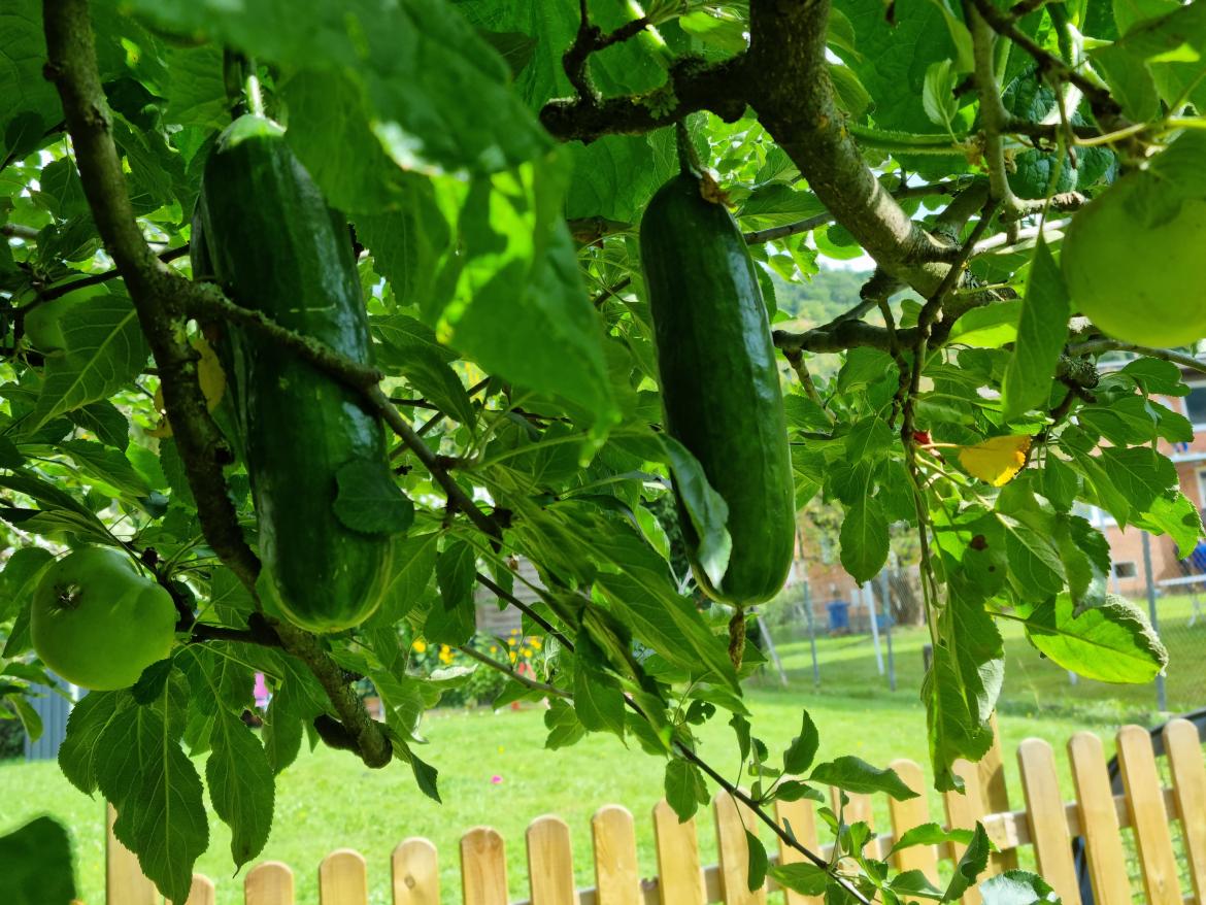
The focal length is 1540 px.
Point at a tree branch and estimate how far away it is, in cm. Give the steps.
Position in the image: (651, 105)
Opposite edges: (545, 127), (743, 84)
Size in pixels = sqrt((743 - 545)^2 + (127 - 84)^2) = 203 px
Actual size ≈ 9.2 cm
Depth = focal length * actual size / size in pixels = 1540 * 9.2 / 203 = 69.8 cm
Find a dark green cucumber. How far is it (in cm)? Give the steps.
Position in the image: (288, 390)
Opposite edges: (255, 119), (334, 629)
Size in pixels = sqrt((334 - 255)^2 + (629 - 119)^2) = 516 px
Actual size ≈ 21.6 cm
Depth = focal length * actual size / size in pixels = 1540 * 21.6 / 516 = 64.5 cm
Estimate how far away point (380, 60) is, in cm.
43.5
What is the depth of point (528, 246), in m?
0.454
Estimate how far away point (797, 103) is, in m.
0.647
